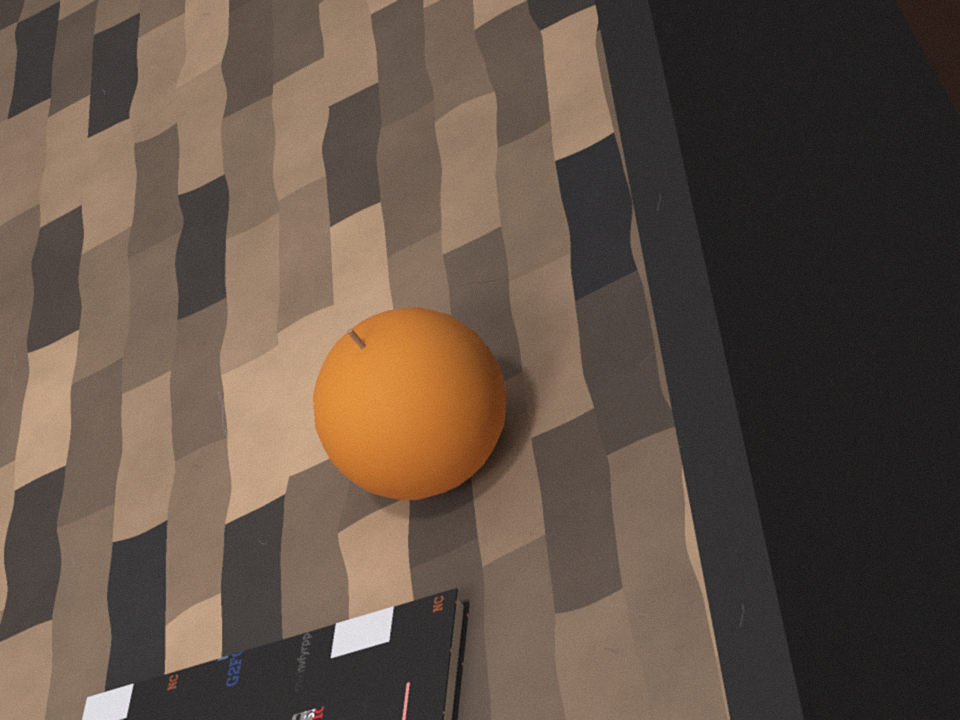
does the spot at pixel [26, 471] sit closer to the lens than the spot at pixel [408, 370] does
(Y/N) N
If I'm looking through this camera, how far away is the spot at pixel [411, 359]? 101 centimetres
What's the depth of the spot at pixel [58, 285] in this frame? 132 centimetres
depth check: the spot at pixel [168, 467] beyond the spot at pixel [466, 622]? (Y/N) Y
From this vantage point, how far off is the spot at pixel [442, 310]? 114 centimetres
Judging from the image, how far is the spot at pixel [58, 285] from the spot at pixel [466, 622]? 41 centimetres
